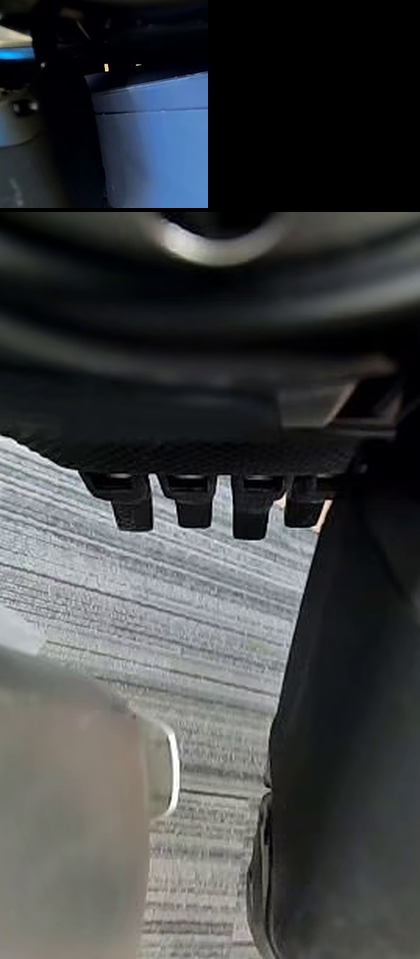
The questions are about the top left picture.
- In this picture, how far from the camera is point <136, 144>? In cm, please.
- 6.9 centimetres
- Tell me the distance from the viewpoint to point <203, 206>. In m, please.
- 0.059 metres
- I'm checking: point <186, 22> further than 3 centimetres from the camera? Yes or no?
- yes
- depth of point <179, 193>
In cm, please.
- 6.5 centimetres
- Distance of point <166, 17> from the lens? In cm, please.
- 5.3 centimetres
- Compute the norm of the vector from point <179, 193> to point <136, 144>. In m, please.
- 0.022 metres
